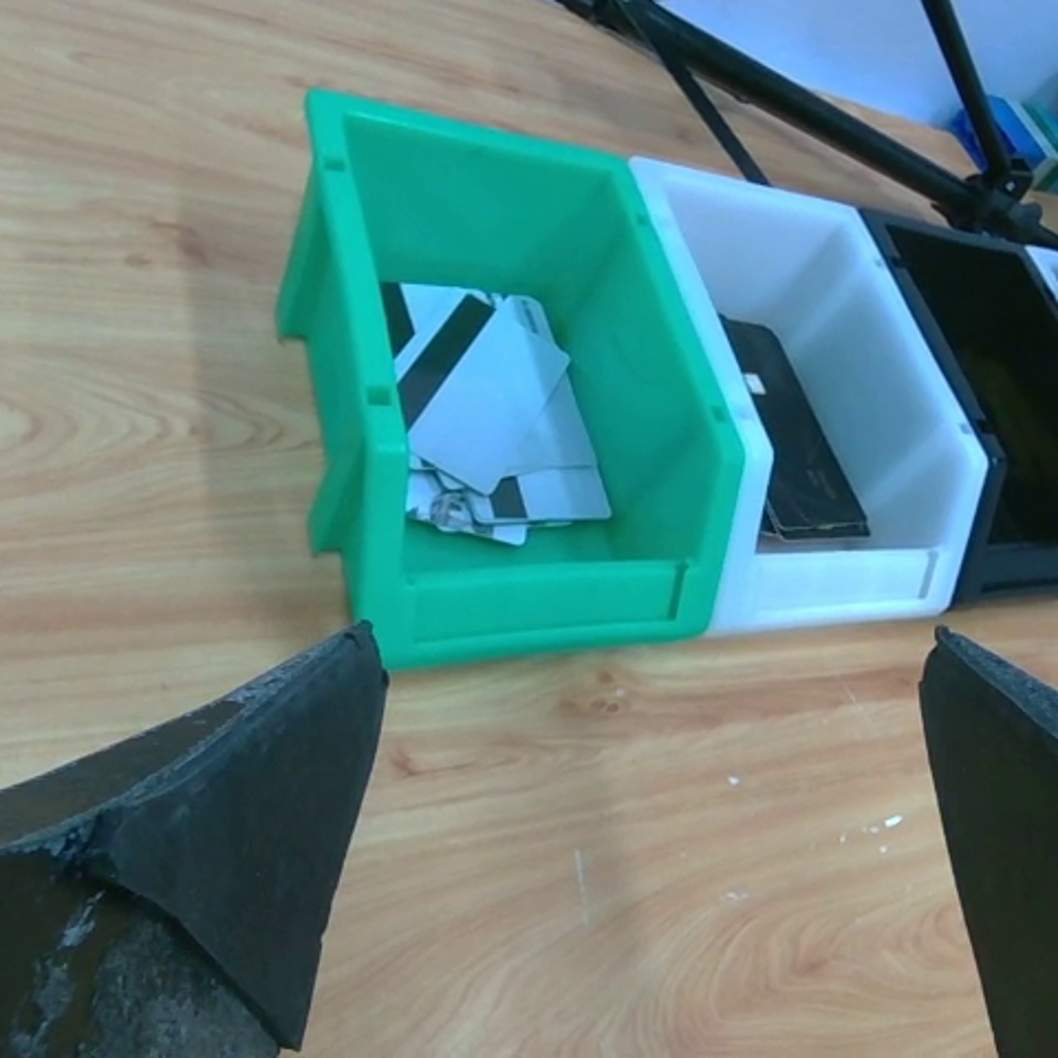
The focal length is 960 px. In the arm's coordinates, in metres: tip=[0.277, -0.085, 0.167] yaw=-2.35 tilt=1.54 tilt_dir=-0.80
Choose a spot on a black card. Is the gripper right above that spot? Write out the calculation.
Black card: at (816, 512)
Where the gripper would land: (408, 910)
Gap right in the image: about 0.140 m
Gap up in the image: about 0.173 m
Image right, in the arm's axes = (cos(yaw), sin(yaw)) = (cos(-2.35), sin(-2.35)) = (-0.703, -0.711)
Image up, in the arm's axes = (-sin(yaw), cos(yaw)) = (0.711, -0.703)
Move = gap right * image right + gap up * image up = 0.140 * (-0.703, -0.711) + 0.173 * (0.711, -0.703) = (0.025, -0.221) m
Goal = tip + move = (0.277, -0.085) + (0.025, -0.221) = (0.302, -0.306) m
Length of the move = sqrt(0.025^2 + (-0.221)^2) = 0.222 m
Lined up (within 0.02 m)? 0.222 >= 0.02, so no
